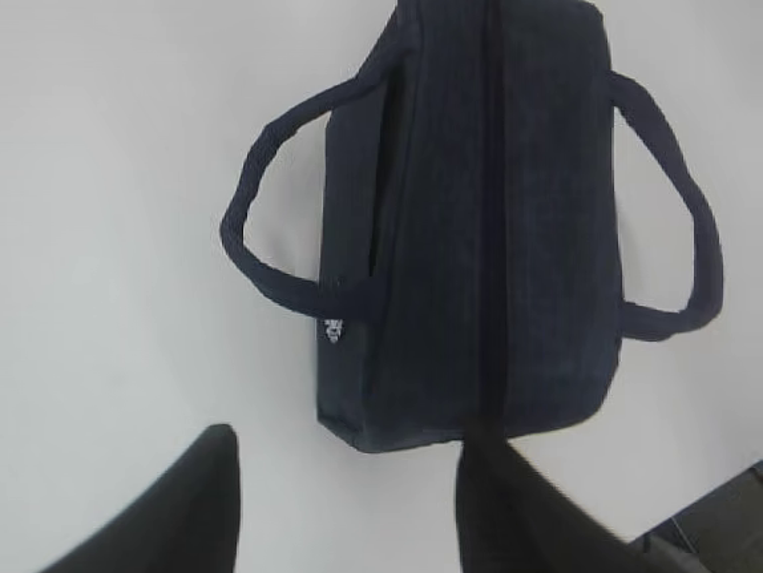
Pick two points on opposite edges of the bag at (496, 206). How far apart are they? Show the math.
Physical span ≈ 21.3 cm
Edges: (306, 313), (661, 115)
Span in the image = sqrt((661 - 306)^2 + (313 - 115)^2) = 406 px
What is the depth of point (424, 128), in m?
0.29
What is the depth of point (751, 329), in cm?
47.6
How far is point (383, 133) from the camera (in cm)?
32.0
